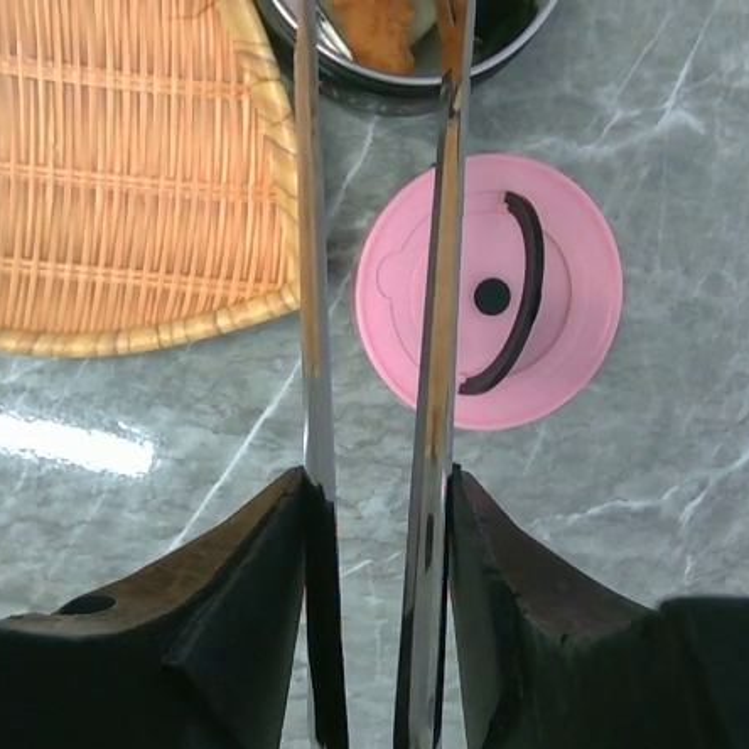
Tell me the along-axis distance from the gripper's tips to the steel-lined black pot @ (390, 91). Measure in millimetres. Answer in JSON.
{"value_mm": 153}
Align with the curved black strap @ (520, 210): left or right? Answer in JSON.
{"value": "right"}
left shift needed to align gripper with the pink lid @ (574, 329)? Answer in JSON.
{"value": false}
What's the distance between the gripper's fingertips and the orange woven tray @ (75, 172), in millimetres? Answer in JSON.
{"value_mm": 211}
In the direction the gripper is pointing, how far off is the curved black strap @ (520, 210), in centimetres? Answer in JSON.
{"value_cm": 15.4}
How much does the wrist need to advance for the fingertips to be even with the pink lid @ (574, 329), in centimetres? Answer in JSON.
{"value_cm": 13.8}
